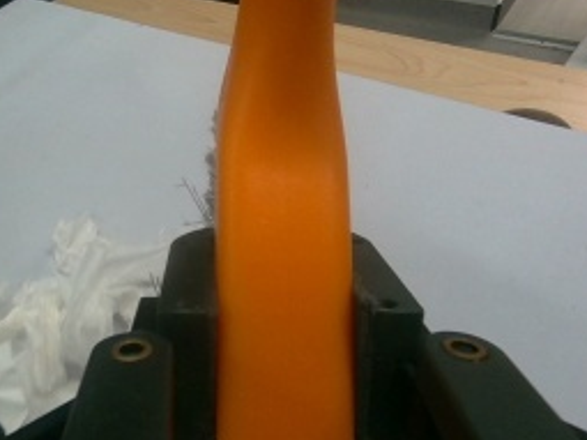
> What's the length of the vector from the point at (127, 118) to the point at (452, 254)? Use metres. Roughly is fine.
The actual distance between the point at (127, 118) and the point at (452, 254) is close to 0.25 metres.
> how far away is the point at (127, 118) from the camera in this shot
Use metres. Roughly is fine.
The estimated depth of the point at (127, 118) from the camera is 0.37 metres.
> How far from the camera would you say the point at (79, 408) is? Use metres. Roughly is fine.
Along the camera's viewing axis, the point at (79, 408) is 0.06 metres out.
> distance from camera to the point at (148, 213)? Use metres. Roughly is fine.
From the viewpoint of this photo, the point at (148, 213) is 0.30 metres away.
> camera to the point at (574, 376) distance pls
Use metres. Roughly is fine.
From the viewpoint of this photo, the point at (574, 376) is 0.22 metres away.
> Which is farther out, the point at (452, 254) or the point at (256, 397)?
Of the point at (452, 254) and the point at (256, 397), the more remote from the camera is the point at (452, 254).
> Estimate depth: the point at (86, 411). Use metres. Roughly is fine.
Relative to the camera, the point at (86, 411) sits at a depth of 0.06 metres.
